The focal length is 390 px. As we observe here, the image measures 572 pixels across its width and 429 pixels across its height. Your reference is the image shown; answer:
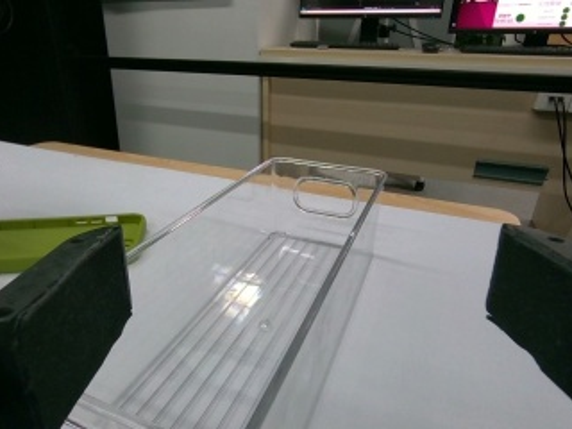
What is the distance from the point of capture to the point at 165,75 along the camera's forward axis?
163.7 cm

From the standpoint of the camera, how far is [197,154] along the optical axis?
5.717ft

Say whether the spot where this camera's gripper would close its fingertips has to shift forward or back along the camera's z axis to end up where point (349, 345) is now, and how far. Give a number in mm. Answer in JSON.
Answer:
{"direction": "forward", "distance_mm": 123}

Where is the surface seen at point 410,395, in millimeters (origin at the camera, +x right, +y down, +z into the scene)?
(65, 95, 204)

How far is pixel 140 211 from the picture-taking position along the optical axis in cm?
40.5

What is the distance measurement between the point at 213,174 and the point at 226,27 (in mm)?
1053

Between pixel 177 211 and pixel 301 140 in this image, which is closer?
pixel 177 211

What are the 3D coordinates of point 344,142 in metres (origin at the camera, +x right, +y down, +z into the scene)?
(0.222, -0.278, 1.500)

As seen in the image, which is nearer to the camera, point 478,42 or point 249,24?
point 249,24

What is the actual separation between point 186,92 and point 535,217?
1665 mm

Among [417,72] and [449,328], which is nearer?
[449,328]

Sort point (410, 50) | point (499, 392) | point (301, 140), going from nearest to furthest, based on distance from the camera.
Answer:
point (499, 392), point (410, 50), point (301, 140)

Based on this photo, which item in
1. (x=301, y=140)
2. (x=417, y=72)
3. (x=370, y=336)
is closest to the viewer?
(x=370, y=336)

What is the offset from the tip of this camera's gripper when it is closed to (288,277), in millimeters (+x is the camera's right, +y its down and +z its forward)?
(-4, 42, 185)

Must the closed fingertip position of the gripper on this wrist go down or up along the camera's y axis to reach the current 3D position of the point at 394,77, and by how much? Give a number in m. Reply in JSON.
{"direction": "up", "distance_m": 0.372}

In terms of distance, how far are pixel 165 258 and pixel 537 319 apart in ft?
0.583

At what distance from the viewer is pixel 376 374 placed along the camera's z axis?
0.216m

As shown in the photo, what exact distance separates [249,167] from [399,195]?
47.74 inches

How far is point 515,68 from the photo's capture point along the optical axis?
1.164m

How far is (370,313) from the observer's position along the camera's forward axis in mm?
264

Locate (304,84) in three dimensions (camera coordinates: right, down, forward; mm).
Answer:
(70, -488, 1461)

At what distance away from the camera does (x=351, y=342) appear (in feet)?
0.783

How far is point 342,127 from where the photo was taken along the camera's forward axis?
147.7 cm

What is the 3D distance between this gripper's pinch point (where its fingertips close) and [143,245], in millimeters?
113

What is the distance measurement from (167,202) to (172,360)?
0.793 ft

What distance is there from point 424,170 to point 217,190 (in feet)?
3.731

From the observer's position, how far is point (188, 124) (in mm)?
1692
